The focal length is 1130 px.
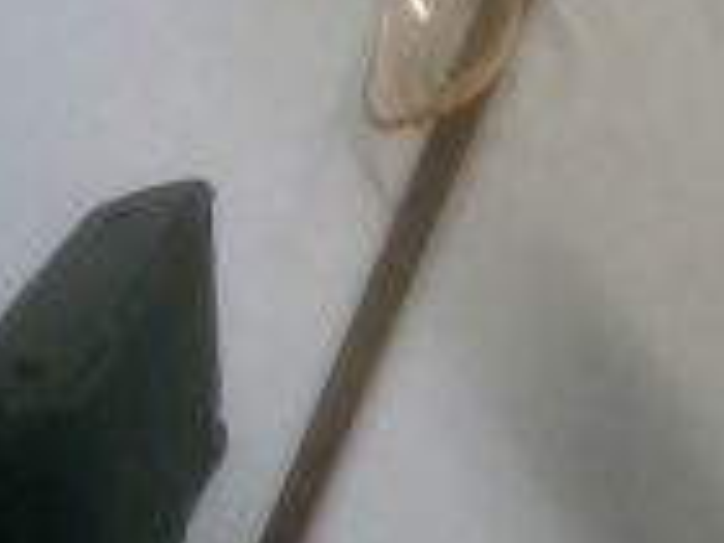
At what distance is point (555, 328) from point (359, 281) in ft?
0.091

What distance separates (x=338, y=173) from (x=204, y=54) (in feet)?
0.094

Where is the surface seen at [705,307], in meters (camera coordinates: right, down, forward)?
(0.046, 0.005, 0.149)

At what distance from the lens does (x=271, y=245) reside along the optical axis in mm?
161

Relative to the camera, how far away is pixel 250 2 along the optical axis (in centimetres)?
17.0

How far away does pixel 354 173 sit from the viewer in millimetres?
161

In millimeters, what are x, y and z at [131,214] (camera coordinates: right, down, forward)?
(-19, -5, 96)

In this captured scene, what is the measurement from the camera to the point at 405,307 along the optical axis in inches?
6.15

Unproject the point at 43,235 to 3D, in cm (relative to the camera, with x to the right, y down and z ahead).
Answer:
(-4.6, -0.6, 16.8)

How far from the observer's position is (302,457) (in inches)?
6.08

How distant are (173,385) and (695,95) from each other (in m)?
0.096

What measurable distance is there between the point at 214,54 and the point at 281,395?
0.052 meters

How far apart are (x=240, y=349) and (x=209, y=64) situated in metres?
0.043

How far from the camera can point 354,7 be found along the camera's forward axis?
167 millimetres

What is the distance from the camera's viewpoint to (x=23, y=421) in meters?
0.070

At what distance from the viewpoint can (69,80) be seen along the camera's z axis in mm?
172

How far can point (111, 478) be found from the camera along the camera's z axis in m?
0.075
